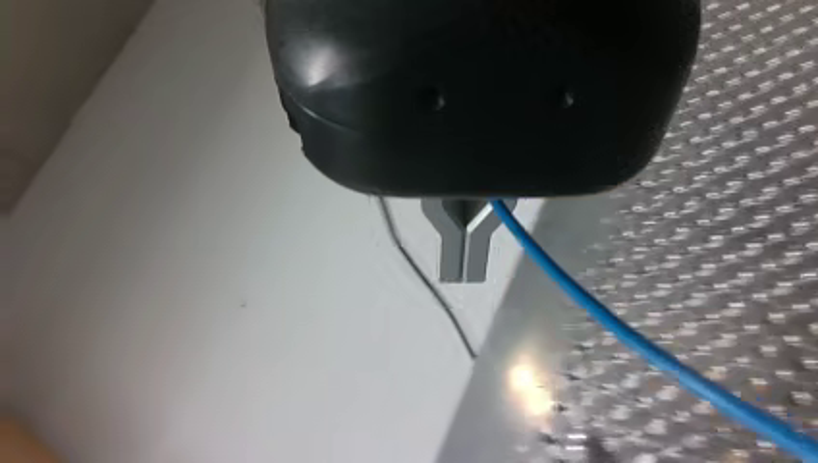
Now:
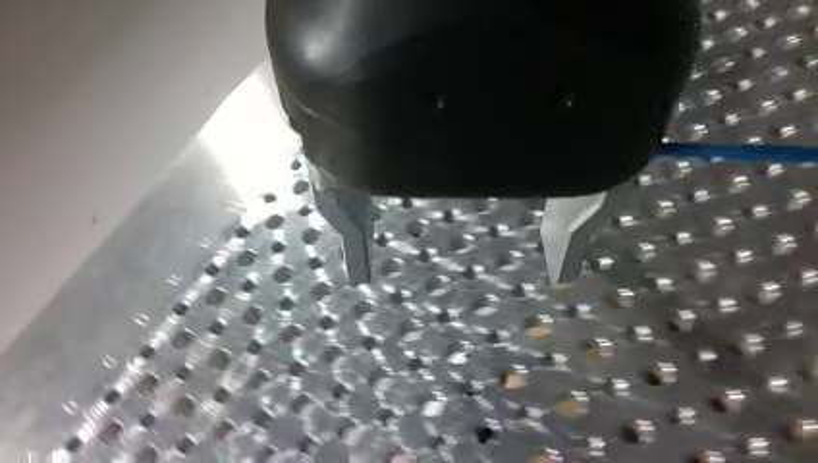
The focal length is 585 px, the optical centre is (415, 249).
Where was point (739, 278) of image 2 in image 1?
out of view
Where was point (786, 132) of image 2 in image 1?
out of view
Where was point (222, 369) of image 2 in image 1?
out of view
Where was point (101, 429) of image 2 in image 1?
out of view
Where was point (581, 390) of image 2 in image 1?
out of view
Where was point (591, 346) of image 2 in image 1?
out of view
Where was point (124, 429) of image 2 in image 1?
out of view
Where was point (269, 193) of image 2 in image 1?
out of view
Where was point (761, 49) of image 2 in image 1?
out of view
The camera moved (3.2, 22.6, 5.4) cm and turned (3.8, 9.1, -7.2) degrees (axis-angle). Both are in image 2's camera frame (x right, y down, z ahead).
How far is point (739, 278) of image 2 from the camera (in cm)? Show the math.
Same point in image 1: out of view, so can't triangulate
Depth ≈ 19.6 cm
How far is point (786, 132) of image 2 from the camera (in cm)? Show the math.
Same point in image 1: out of view, so can't triangulate
Depth ≈ 22.2 cm
